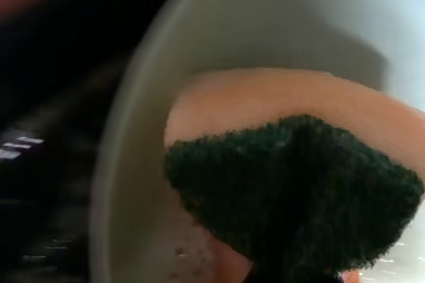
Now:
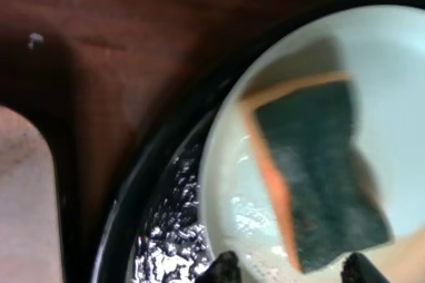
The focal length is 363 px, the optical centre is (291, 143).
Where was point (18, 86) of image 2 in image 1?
out of view
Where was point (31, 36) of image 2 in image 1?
out of view
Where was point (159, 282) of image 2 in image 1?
out of view
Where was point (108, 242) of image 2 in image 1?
out of view
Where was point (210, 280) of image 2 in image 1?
on the gripper
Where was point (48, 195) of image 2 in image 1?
out of view
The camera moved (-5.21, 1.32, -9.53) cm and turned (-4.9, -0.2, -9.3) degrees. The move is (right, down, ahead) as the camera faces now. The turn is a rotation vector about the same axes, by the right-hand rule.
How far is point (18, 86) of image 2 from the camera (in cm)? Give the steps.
Match in image 1: out of view, so can't triangulate
Depth ≈ 16.4 cm
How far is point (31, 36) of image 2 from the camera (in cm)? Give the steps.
Match in image 1: out of view, so can't triangulate
Depth ≈ 16.2 cm
